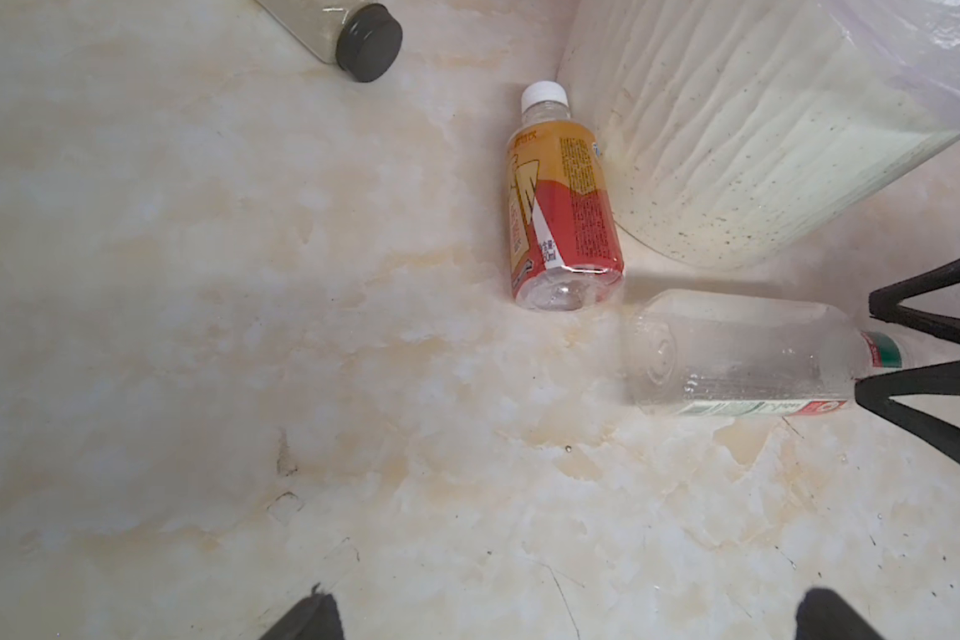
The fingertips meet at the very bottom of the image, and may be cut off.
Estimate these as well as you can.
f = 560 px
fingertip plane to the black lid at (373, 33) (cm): 29.9
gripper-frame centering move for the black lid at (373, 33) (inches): 4.3 left; 3.0 up
